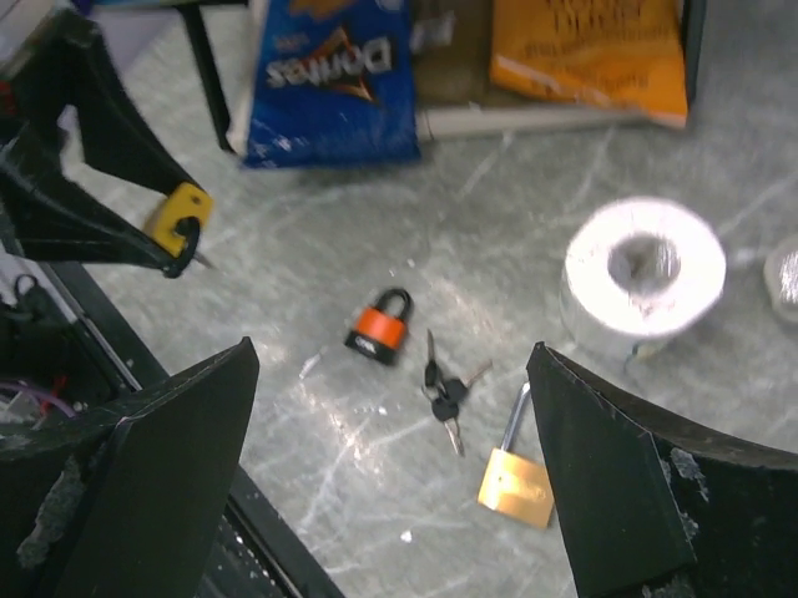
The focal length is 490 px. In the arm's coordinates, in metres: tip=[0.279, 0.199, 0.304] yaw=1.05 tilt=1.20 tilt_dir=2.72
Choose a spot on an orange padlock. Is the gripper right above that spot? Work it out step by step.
Orange padlock: pixel (378, 333)
Going straight down, the gripper lands at: (496, 421)
Offset right in the image ≈ -0.098 m
Offset up in the image ≈ 0.077 m
Image right, in the arm's axes = (cos(yaw), sin(yaw)) = (cos(1.05), sin(1.05)) = (0.498, 0.867)
Image up, in the arm's axes = (-sin(yaw), cos(yaw)) = (-0.867, 0.498)
Move = offset right × image right + offset up × image up = -0.098 × (0.498, 0.867) + 0.077 × (-0.867, 0.498) = (-0.116, -0.047) m
Target = tip + move = (0.279, 0.199) + (-0.116, -0.047) = (0.163, 0.152) m
Length of the move = √((-0.116)² + (-0.047)²) = 0.125 m
Lined up (within 0.02 m)? 0.125 ≥ 0.02, so no
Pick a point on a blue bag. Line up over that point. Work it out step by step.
Blue bag: pixel (328, 100)
Going straight down, the gripper lands at: (496, 421)
Offset right in the image ≈ -0.139 m
Offset up in the image ≈ 0.305 m
Image right, in the arm's axes = (cos(yaw), sin(yaw)) = (cos(1.05), sin(1.05)) = (0.498, 0.867)
Image up, in the arm's axes = (-sin(yaw), cos(yaw)) = (-0.867, 0.498)
Move = offset right × image right + offset up × image up = -0.139 × (0.498, 0.867) + 0.305 × (-0.867, 0.498) = (-0.334, 0.031) m
Target = tip + move = (0.279, 0.199) + (-0.334, 0.031) = (-0.055, 0.230) m
Length of the move = √((-0.334)² + 0.031²) = 0.335 m
Already lined up (within 0.02 m)? 0.335 ≥ 0.02, so no
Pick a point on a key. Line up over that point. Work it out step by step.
Key: pixel (444, 410)
Going straight down, the gripper lands at: (496, 421)
Offset right in the image ≈ -0.044 m
Offset up in the image ≈ 0.010 m
Image right, in the arm's axes = (cos(yaw), sin(yaw)) = (cos(1.05), sin(1.05)) = (0.498, 0.867)
Image up, in the arm's axes = (-sin(yaw), cos(yaw)) = (-0.867, 0.498)
Move = offset right × image right + offset up × image up = -0.044 × (0.498, 0.867) + 0.010 × (-0.867, 0.498) = (-0.031, -0.033) m
Target = tip + move = (0.279, 0.199) + (-0.031, -0.033) = (0.248, 0.166) m
Length of the move = √((-0.031)² + (-0.033)²) = 0.045 m
Already lined up (within 0.02 m)? 0.045 ≥ 0.02, so no
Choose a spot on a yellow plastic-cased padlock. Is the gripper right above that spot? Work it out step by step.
Yellow plastic-cased padlock: pixel (187, 202)
Going straight down, the gripper lands at: (496, 421)
Offset right in the image ≈ -0.159 m
Offset up in the image ≈ 0.120 m
Image right, in the arm's axes = (cos(yaw), sin(yaw)) = (cos(1.05), sin(1.05)) = (0.498, 0.867)
Image up, in the arm's axes = (-sin(yaw), cos(yaw)) = (-0.867, 0.498)
Move = offset right × image right + offset up × image up = -0.159 × (0.498, 0.867) + 0.120 × (-0.867, 0.498) = (-0.183, -0.078) m
Target = tip + move = (0.279, 0.199) + (-0.183, -0.078) = (0.096, 0.121) m
Length of the move = √((-0.183)² + (-0.078)²) = 0.199 m
Lined up (within 0.02 m)? 0.199 ≥ 0.02, so no
